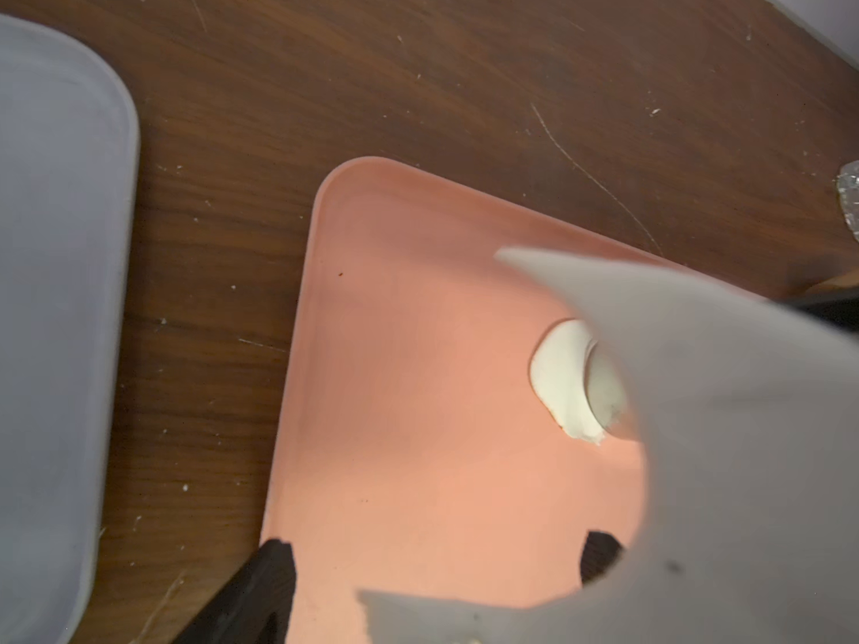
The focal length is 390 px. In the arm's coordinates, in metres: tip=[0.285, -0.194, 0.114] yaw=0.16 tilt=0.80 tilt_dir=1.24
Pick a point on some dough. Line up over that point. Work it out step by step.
Dough: at (560, 371)
Where the gripper would land: (330, 483)
Gap right in the picture ≈ 0.136 m
Gap up in the picture ≈ 0.051 m
Picture right, in the arm's axes = (cos(yaw), sin(yaw)) = (cos(0.16), sin(0.16)) = (0.987, 0.159)
Picture up, in the arm's axes = (-sin(yaw), cos(yaw)) = (-0.159, 0.987)
Move = gap right * picture right + gap up * picture up = 0.136 * (0.987, 0.159) + 0.051 * (-0.159, 0.987) = (0.126, 0.072) m
Goal = tip + move = (0.285, -0.194) + (0.126, 0.072) = (0.411, -0.122) m
Length of the move = sqrt(0.126^2 + 0.072^2) = 0.145 m
Already lined up (within 0.02 m)? 0.145 >= 0.02, so no
